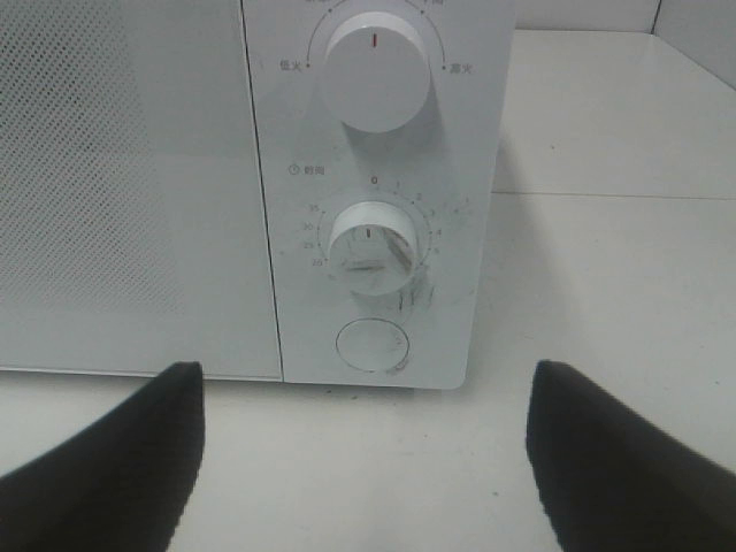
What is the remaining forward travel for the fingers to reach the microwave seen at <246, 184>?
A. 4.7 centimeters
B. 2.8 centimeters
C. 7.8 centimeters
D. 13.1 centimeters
D.
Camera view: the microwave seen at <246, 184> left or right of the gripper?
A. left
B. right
A.
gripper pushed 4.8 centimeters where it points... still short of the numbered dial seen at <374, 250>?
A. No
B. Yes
B.
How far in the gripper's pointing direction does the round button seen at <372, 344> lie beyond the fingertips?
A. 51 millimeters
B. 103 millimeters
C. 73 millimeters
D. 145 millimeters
D.
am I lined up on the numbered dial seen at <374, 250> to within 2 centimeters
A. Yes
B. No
A.
